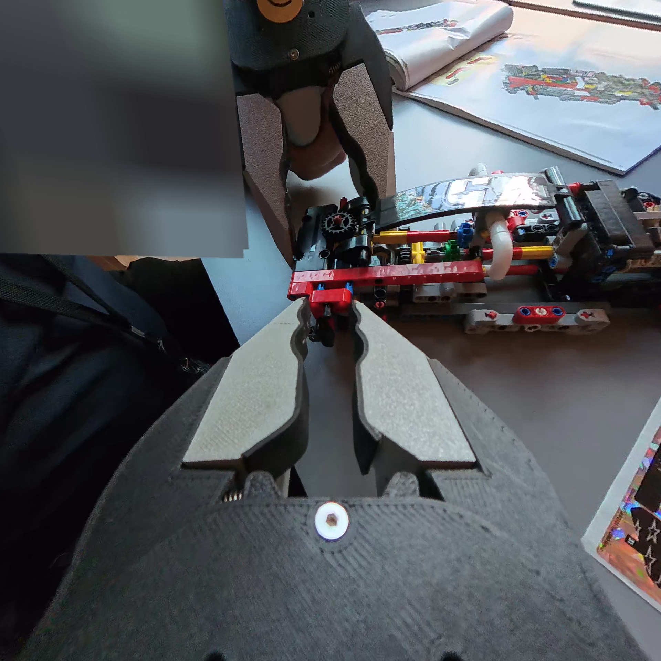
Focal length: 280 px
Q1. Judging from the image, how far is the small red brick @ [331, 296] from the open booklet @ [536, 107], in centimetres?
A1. 32.2

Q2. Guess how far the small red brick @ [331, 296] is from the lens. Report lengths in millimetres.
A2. 145

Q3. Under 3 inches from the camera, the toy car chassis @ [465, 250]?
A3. no

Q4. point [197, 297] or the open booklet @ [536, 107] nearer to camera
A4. open booklet @ [536, 107]

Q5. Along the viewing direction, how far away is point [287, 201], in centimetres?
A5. 17.1

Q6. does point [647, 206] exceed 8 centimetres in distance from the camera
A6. yes

